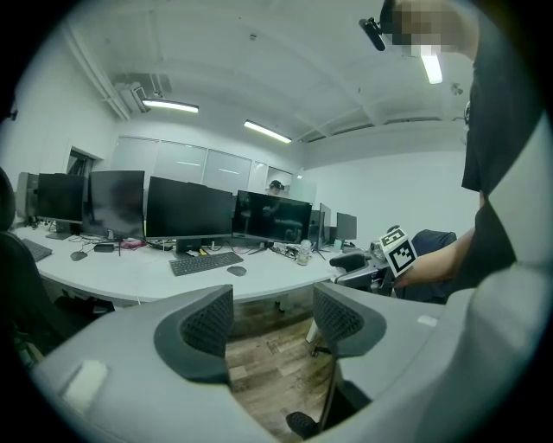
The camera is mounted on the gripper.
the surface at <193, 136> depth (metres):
2.50
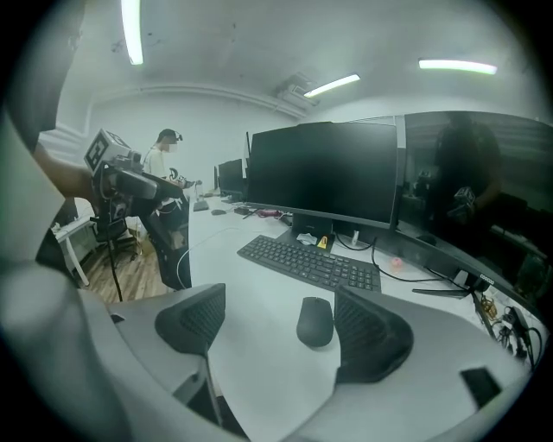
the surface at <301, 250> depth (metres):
0.41
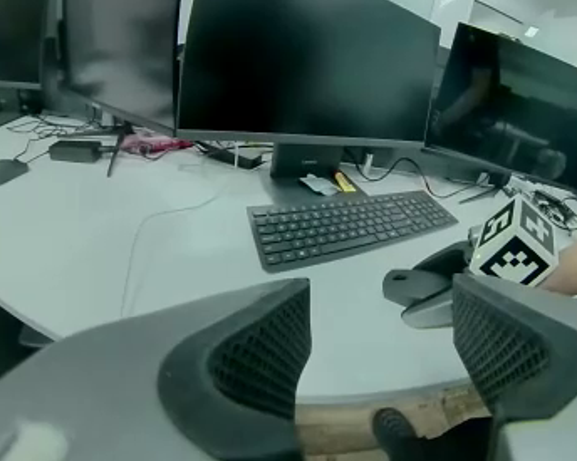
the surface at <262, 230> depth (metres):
0.41
